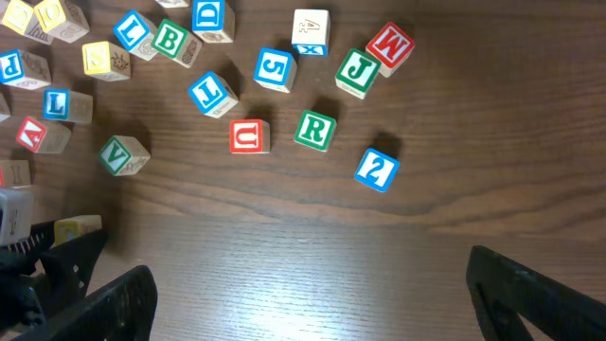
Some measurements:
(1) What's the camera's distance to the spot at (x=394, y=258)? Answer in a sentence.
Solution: The spot at (x=394, y=258) lies at roughly 29.2 centimeters from the camera.
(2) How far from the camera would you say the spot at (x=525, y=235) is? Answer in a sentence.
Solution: The camera sees the spot at (x=525, y=235) at a depth of 27.3 centimeters.
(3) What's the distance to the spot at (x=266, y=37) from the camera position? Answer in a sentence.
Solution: The distance from the camera to the spot at (x=266, y=37) is 30.5 centimeters.
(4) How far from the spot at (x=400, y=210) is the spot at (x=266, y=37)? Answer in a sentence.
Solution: From the spot at (x=266, y=37) to the spot at (x=400, y=210) it is 21.3 centimeters.
